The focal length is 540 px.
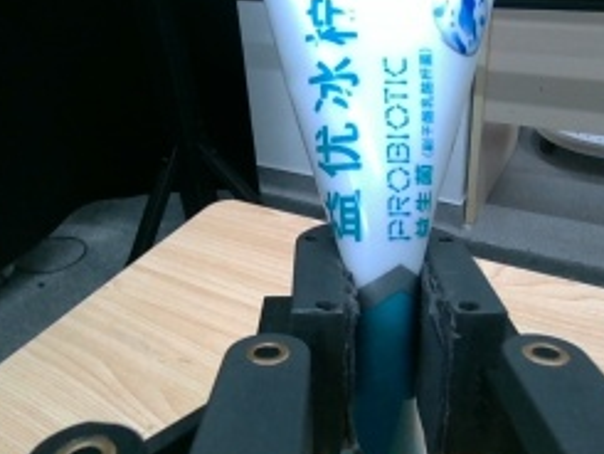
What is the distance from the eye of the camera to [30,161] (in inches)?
55.46

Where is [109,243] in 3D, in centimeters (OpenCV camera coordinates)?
(-60.4, 5.1, 171.6)

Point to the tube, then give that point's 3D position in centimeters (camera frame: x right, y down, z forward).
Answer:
(378, 87), at (1.1, -2.1, 7.9)

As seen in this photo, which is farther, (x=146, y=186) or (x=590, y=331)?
(x=146, y=186)

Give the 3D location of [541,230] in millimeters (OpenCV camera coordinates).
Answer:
(693, 11, 1519)

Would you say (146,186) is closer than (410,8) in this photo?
No

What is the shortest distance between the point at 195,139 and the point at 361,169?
4.873ft

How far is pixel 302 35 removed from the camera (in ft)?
0.261

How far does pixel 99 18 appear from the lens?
1.419 meters

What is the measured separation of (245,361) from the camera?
0.227 ft

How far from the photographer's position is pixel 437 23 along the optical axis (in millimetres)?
77

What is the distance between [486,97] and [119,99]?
1021 millimetres

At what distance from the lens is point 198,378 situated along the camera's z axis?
1.268 ft

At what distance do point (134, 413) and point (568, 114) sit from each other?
1275mm

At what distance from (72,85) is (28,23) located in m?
0.185

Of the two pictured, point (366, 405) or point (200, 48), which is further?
point (200, 48)

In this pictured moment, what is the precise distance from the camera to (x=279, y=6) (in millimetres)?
80

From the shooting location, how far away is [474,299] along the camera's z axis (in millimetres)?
77
